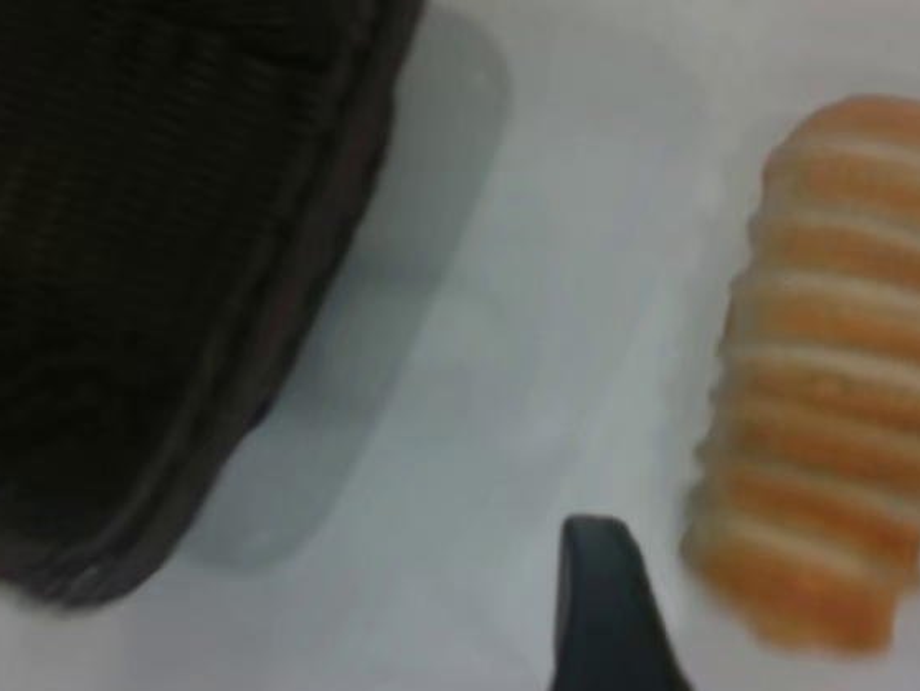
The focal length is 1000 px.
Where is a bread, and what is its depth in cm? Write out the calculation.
Position in the image: (823, 381)
Endpoints: (785, 645), (883, 95)
Apparent span = √((883 - 785)² + (645 - 95)²) = 559 px
Actual span ≈ 15.2 cm
Distance from the camera = focal length · actual span / apparent span = 1000 · 15.2 / 559 = 27.2 cm
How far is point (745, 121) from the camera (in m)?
0.321
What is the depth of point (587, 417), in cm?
31.6
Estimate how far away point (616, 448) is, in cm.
31.2
